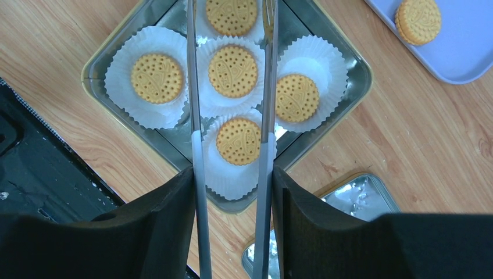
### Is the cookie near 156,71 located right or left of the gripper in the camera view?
left

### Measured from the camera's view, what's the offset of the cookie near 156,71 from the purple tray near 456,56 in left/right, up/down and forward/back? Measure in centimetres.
left by 30, down by 2 and back by 3

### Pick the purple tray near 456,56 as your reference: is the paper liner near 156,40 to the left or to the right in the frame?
left

